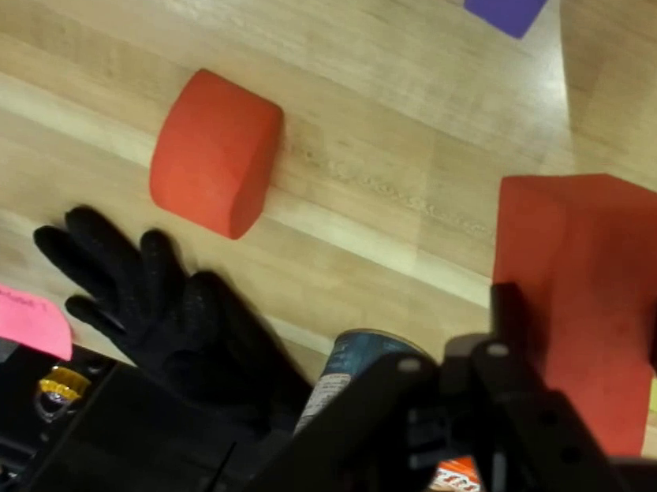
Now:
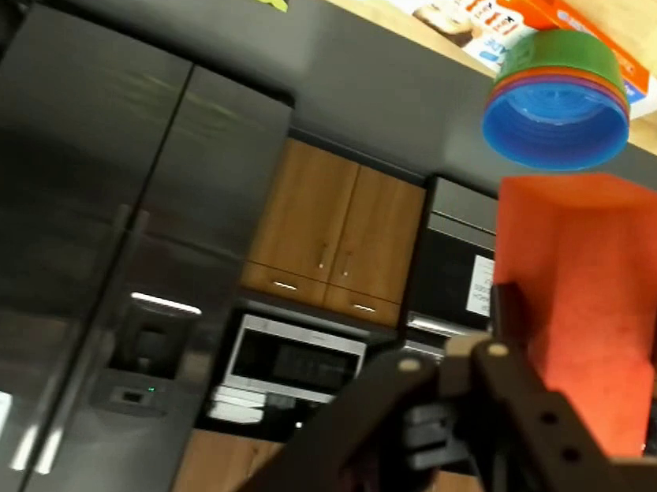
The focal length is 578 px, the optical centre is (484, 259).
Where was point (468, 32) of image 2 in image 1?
out of view
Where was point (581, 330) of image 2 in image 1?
moved
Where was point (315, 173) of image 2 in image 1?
hidden
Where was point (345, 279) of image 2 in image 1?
out of view
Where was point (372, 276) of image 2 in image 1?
out of view
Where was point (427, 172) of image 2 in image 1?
hidden
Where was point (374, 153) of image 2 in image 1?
hidden
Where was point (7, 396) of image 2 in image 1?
out of view
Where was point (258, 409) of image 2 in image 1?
out of view
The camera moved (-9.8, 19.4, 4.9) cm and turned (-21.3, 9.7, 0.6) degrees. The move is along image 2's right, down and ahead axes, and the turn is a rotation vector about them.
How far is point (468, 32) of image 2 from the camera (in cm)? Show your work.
Same point in image 1: out of view, so can't triangulate
Depth ~ 47.0 cm
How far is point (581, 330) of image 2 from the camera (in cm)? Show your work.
Same point in image 1: it moved, so can't triangulate
Depth ~ 15.1 cm
